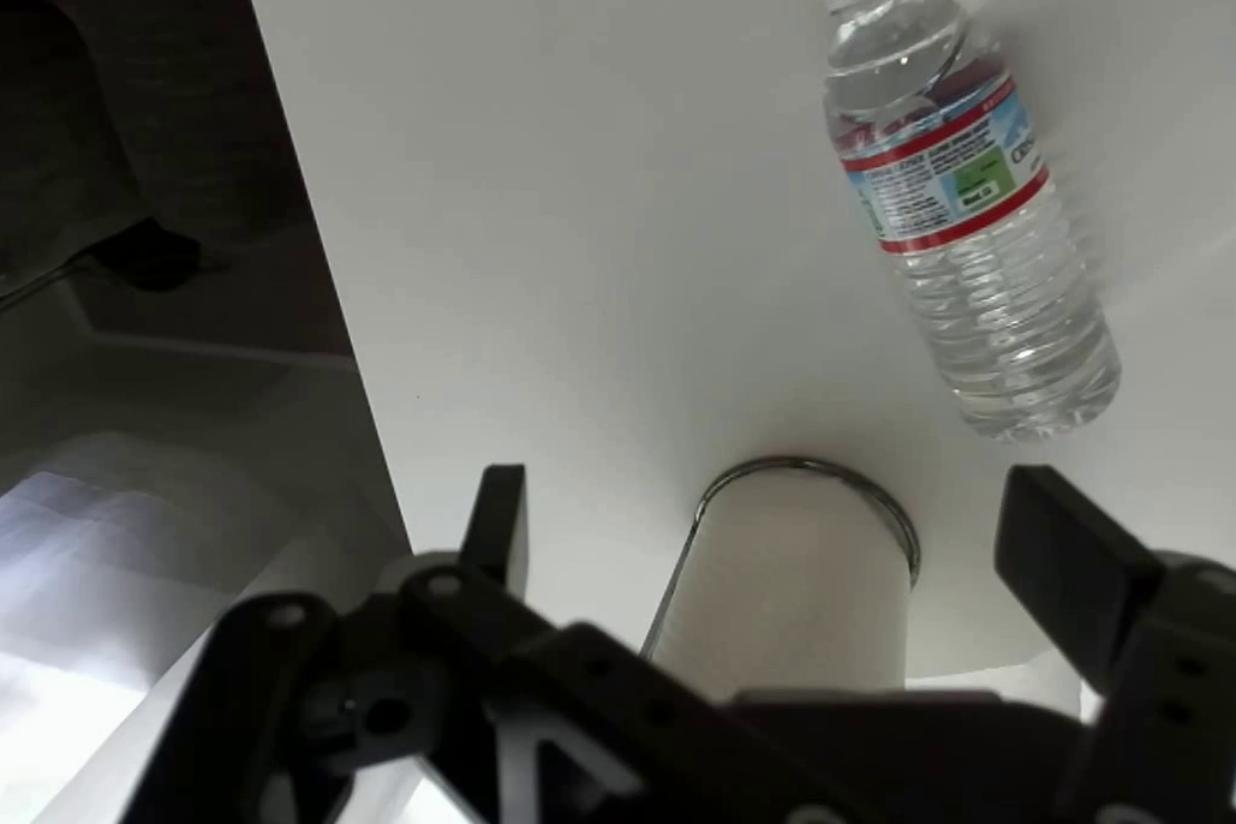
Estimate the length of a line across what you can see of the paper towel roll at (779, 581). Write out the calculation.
Actual size ≈ 11.9 cm
Opposite edges: (677, 569), (907, 598)
Size in the image = √((907 - 677)² + (598 - 569)²) = 232 px
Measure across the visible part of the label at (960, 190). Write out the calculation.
Actual size ≈ 4.0 cm
Opposite edges: (931, 131), (980, 230)
Size in the image = √((980 - 931)² + (230 - 131)²) = 110 px
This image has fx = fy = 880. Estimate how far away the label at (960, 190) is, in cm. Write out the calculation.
Depth = focal length × actual size / size in the image = 880 × 4.0 / 110 = 32.0 cm
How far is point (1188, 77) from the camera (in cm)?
31.9
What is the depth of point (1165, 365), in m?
0.38
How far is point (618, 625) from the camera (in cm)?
60.7
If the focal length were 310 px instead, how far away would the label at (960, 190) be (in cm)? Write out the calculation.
Depth = focal length × actual size / size in the image = 310 × 4.0 / 110 = 11.3 cm
